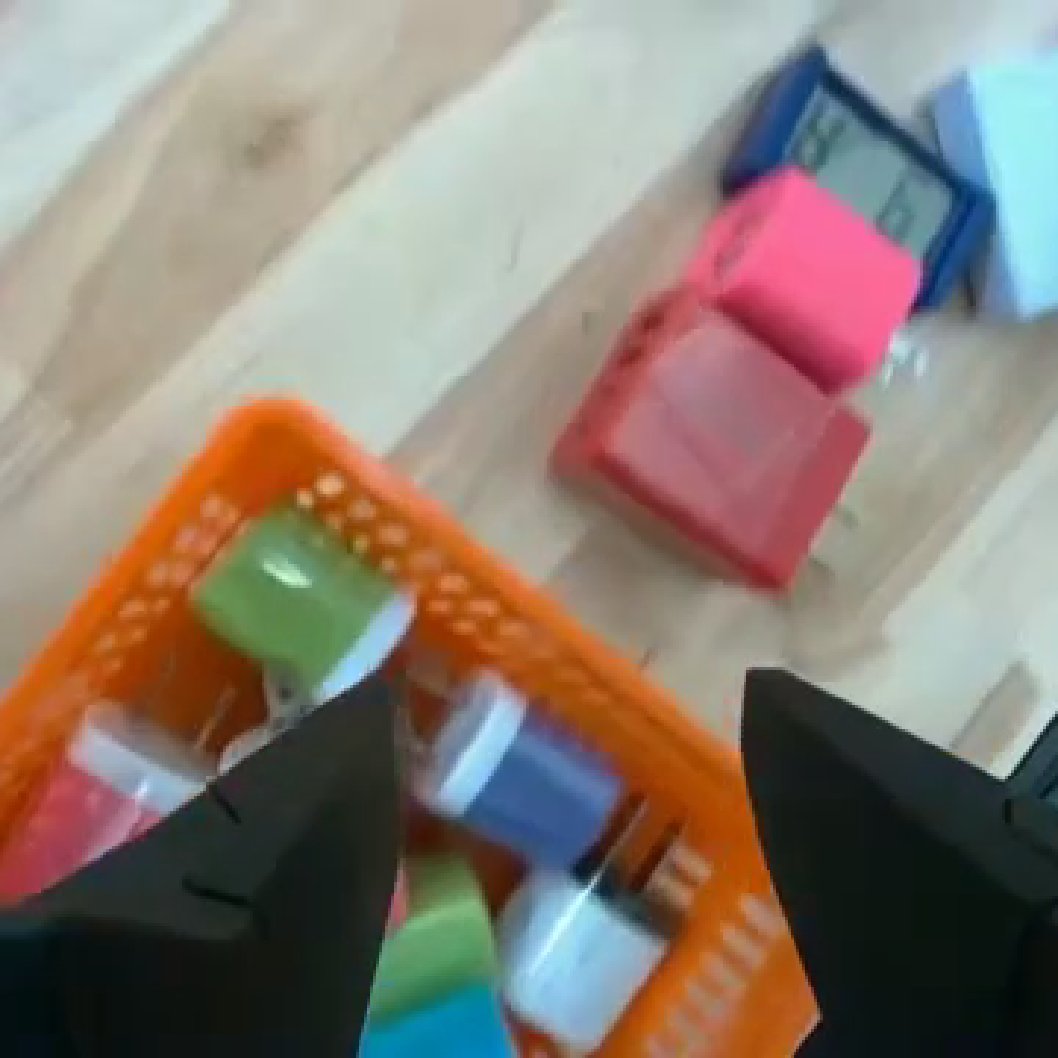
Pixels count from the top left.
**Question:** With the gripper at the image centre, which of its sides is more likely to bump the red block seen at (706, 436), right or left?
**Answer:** right

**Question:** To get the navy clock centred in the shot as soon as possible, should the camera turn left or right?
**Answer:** right

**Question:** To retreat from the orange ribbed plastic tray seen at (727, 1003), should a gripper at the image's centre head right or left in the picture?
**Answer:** left

